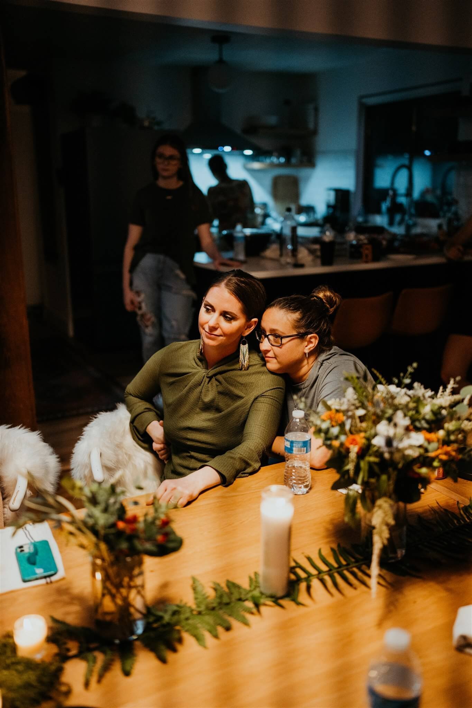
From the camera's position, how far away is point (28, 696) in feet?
3.16

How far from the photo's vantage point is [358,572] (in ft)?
4.24

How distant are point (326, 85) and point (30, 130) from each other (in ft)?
11.2

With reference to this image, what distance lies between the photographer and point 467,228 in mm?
4250

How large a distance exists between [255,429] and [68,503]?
0.73m

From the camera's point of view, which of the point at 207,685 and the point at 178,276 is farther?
the point at 178,276

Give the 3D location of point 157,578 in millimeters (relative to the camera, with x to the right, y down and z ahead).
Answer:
(-157, 447, 1270)

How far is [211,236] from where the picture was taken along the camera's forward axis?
4.05 meters

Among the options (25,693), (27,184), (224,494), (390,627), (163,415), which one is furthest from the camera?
(27,184)

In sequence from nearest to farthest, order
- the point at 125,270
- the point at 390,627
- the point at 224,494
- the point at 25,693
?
the point at 25,693 < the point at 390,627 < the point at 224,494 < the point at 125,270

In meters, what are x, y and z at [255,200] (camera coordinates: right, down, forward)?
(0.25, -1.93, 8.02)

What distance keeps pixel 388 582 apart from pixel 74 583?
62cm

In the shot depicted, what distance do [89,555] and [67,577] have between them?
0.95 feet

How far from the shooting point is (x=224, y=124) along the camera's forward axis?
7316 millimetres

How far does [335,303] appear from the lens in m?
1.97

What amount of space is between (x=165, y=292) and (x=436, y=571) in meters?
3.13

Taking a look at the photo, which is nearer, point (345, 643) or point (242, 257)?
point (345, 643)

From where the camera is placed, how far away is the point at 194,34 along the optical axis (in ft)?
17.0

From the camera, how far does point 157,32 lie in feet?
16.4

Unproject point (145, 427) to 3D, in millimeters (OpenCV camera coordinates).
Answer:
(-276, 224, 1938)

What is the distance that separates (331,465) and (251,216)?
579cm

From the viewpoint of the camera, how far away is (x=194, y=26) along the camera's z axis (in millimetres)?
2885

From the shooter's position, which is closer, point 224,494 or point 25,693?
point 25,693
